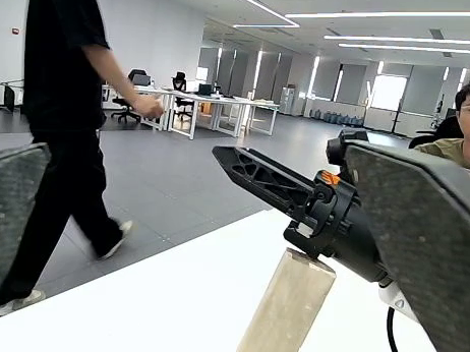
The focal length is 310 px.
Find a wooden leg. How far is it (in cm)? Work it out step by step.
Position in the image: (302, 280)
Opposite edges: (256, 311), (305, 335)
Apparent size = √((305 − 256)² + (335 − 311)²) = 55 px
True size ≈ 4.1 cm
Distance = focal length × true size / apparent size = 310 × 4.1 / 55 = 23.1 cm
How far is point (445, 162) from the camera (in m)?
0.07
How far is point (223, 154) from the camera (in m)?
0.25
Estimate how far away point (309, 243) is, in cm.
21.4
